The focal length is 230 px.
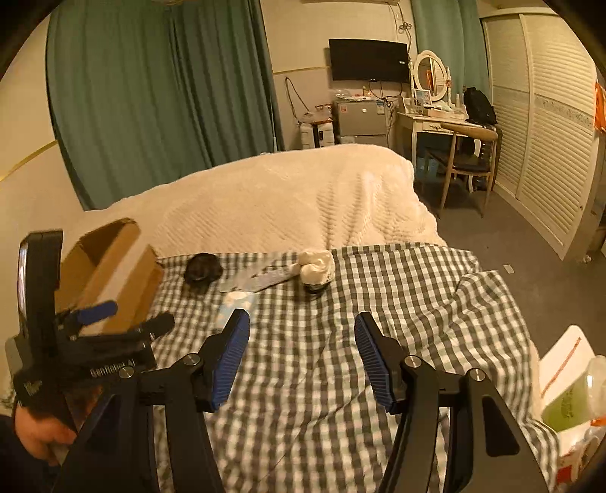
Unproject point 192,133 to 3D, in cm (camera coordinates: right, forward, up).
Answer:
(-112.5, 196.9, 123.4)

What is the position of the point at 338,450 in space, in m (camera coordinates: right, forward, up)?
(0.038, 0.178, -0.204)

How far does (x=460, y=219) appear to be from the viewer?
1.49 m

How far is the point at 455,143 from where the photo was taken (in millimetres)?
1160

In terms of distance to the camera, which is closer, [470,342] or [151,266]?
[470,342]

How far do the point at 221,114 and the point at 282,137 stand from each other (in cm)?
68.5

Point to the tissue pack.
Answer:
(236, 303)

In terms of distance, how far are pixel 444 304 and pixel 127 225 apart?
52.6 cm

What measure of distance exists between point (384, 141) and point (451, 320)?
1.87 meters

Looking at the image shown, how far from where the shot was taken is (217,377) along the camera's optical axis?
0.07 m

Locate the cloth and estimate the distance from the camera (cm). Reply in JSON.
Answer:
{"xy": [398, 288], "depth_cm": 32.9}

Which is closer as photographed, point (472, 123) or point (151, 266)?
point (151, 266)

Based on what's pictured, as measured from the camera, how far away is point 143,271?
14.27 inches

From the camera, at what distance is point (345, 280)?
353mm

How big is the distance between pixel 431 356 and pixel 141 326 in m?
0.29

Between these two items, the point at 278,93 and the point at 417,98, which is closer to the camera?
the point at 417,98

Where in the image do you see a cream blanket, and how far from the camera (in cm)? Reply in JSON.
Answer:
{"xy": [284, 200], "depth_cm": 50.2}

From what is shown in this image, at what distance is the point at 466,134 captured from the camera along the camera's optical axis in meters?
1.08

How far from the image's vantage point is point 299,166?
573 millimetres

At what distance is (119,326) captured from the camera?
0.27 m
